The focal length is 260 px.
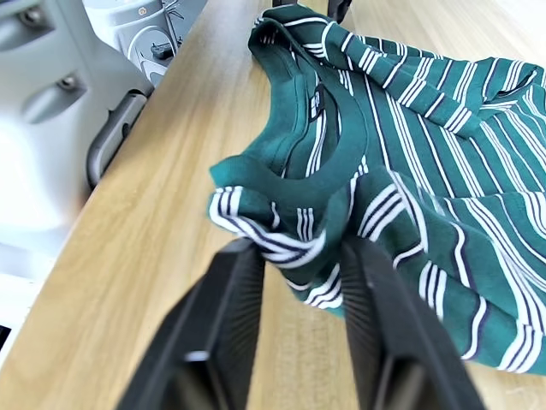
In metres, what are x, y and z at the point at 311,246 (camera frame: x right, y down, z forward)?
(0.013, 0.014, 0.086)

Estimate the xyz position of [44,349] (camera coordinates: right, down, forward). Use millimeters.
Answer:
(-79, 50, 87)

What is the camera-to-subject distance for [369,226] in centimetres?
9.7

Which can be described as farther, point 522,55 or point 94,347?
point 522,55

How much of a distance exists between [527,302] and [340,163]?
0.351 ft

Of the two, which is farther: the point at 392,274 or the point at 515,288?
the point at 515,288

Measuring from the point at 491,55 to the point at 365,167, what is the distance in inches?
11.10

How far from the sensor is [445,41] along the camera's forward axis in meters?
0.308

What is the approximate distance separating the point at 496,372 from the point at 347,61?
0.226 m

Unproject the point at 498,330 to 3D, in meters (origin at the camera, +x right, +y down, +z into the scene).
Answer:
(0.084, 0.047, 0.092)

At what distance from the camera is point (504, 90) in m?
0.233

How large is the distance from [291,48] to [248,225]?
209 millimetres

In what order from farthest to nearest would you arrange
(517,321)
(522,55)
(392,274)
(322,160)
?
(522,55) → (322,160) → (517,321) → (392,274)

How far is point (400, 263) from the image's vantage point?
100 mm

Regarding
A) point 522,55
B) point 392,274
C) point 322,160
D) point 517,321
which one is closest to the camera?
point 392,274

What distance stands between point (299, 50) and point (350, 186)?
17.9 centimetres

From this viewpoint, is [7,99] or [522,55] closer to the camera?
[7,99]

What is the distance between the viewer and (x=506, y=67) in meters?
0.240

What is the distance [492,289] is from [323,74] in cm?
19.1

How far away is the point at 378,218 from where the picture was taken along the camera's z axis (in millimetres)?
98

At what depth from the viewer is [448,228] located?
10.7cm

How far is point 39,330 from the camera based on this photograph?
9.1 cm

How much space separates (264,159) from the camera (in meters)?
0.159
